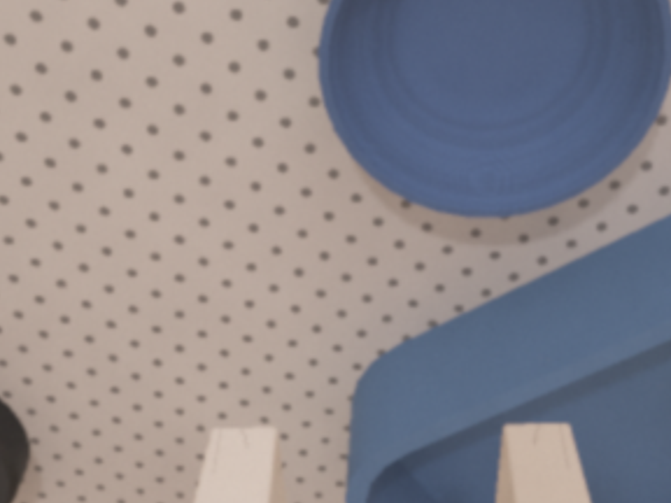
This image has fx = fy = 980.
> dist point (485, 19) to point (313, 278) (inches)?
5 inches
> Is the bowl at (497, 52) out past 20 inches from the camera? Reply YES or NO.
NO
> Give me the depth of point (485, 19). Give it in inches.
12 inches
